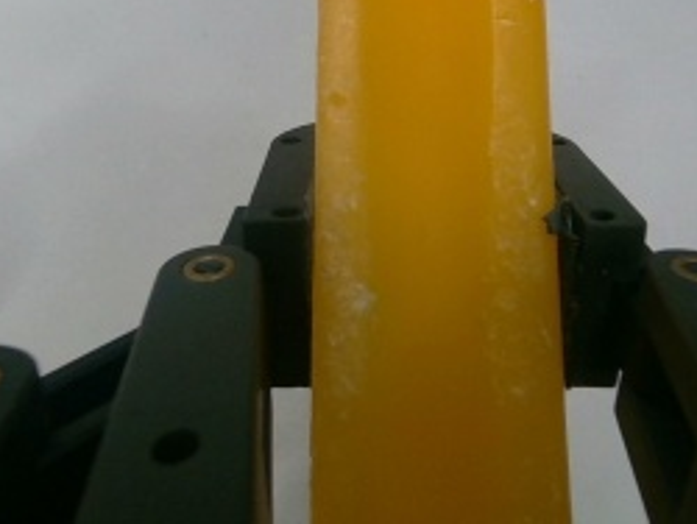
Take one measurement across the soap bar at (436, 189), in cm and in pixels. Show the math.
Real size ≈ 3.2 cm
Edges: (316, 189), (553, 189)
Size in pixels = 553 − 316 = 237 px
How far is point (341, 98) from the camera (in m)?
0.084
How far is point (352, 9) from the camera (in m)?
0.086
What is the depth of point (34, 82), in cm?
20.3
